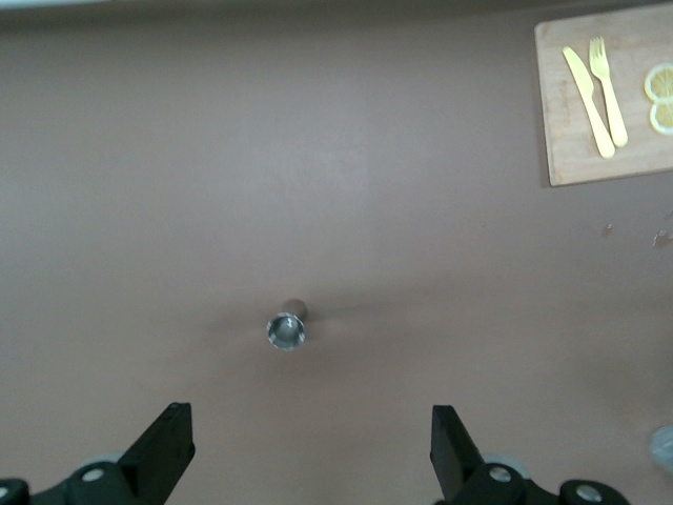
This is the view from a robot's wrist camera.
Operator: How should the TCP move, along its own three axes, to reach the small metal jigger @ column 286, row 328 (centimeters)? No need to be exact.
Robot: Left by 6 cm; down by 7 cm; forward by 37 cm
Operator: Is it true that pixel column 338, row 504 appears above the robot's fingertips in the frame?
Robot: No
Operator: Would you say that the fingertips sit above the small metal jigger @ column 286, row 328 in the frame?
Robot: No
